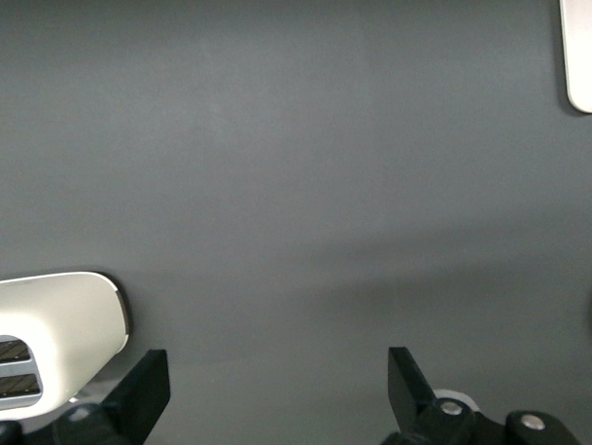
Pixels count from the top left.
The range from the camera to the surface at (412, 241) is 54.5 centimeters.
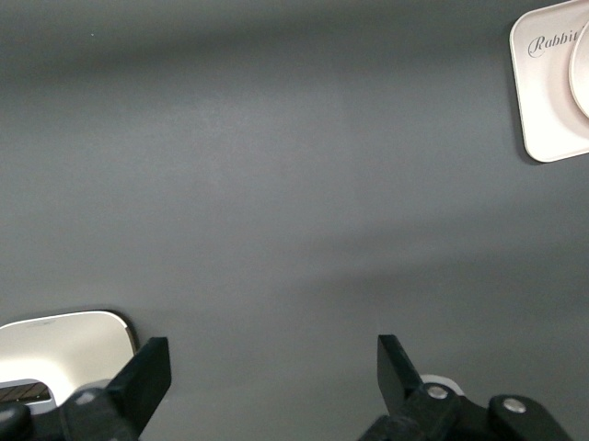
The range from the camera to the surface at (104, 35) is 52.1 centimeters.
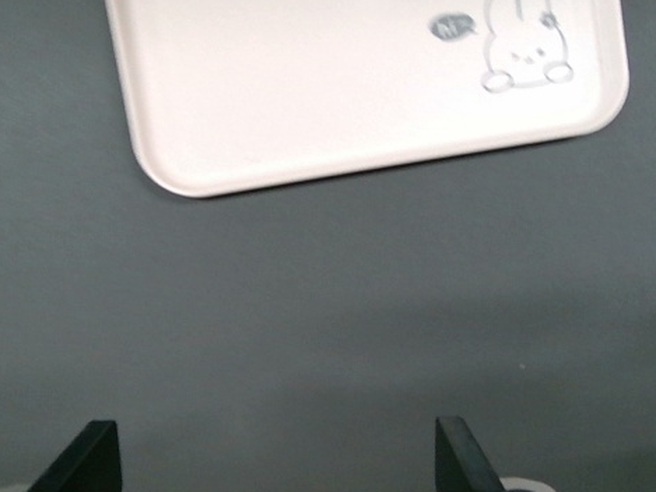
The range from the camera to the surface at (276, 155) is 33.5 centimeters.
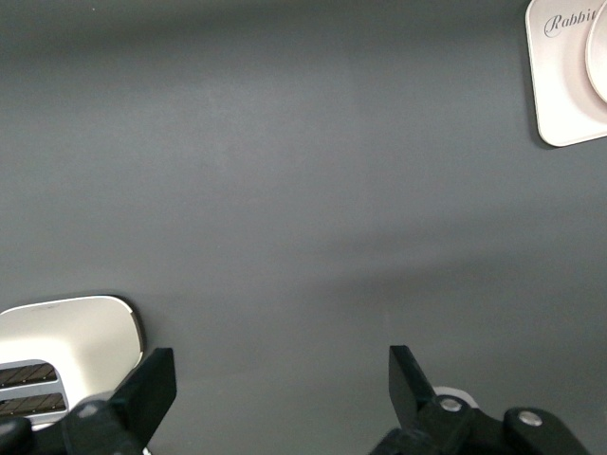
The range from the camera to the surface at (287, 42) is 52.7 centimeters.
